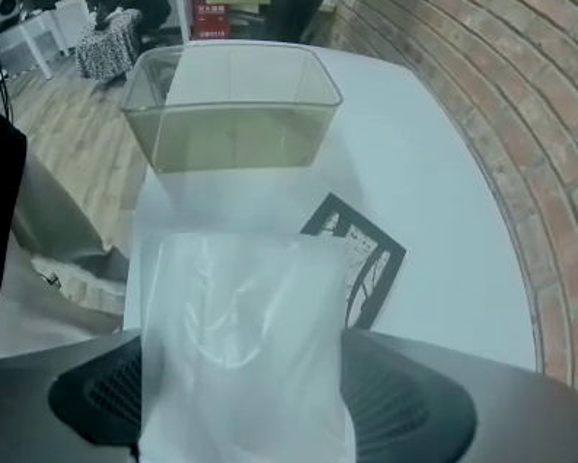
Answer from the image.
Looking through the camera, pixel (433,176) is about 338 mm away.
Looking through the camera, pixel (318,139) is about 235 mm away.
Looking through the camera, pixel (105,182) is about 973 mm away.
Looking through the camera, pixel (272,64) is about 255 mm away.
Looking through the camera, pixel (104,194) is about 947 mm away.
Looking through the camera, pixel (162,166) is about 228 mm away.
